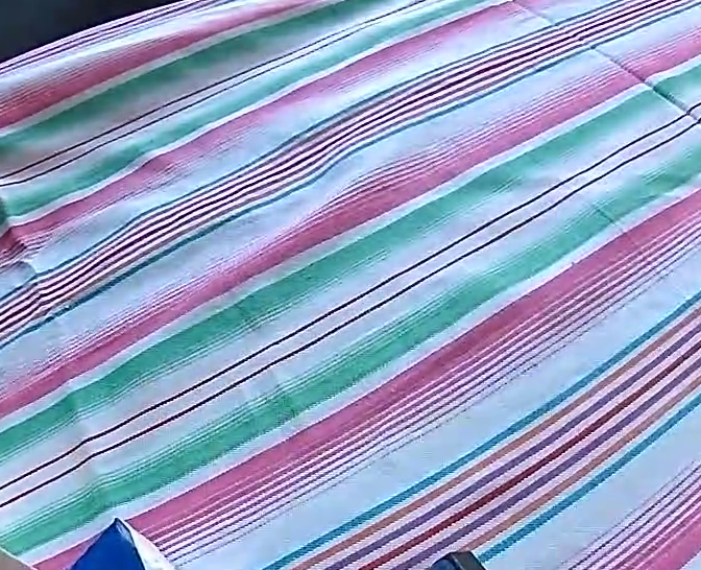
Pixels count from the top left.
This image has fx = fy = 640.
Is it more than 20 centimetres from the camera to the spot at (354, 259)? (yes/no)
Yes.
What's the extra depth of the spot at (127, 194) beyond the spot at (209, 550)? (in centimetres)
11.6
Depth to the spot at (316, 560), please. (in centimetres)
17.8
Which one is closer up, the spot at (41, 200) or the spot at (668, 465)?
spot at (668, 465)
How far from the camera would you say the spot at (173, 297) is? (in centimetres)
25.4
